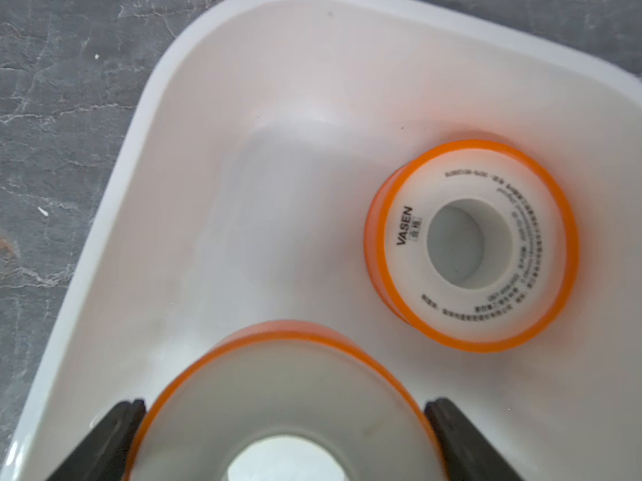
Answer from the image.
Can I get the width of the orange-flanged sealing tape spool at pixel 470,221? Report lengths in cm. Around 7.2 cm, I'd say.
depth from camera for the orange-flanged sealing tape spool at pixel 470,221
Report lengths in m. Around 0.152 m.
